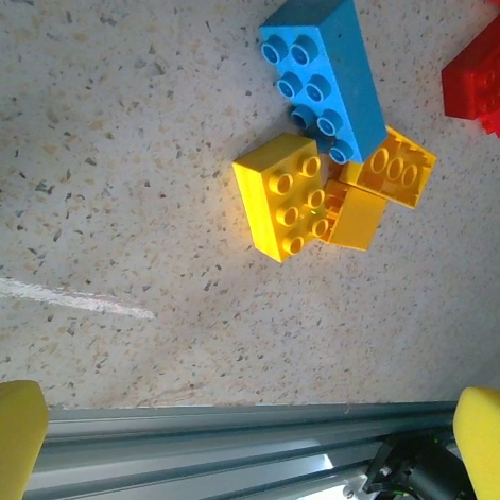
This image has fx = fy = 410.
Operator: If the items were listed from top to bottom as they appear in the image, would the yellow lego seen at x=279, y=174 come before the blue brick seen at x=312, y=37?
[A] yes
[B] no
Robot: B
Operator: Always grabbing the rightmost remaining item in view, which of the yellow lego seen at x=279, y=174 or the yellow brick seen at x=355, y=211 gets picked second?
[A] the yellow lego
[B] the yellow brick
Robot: A
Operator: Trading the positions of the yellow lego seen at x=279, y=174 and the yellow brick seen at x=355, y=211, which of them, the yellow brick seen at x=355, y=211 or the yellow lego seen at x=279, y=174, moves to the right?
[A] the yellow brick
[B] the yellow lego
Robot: B
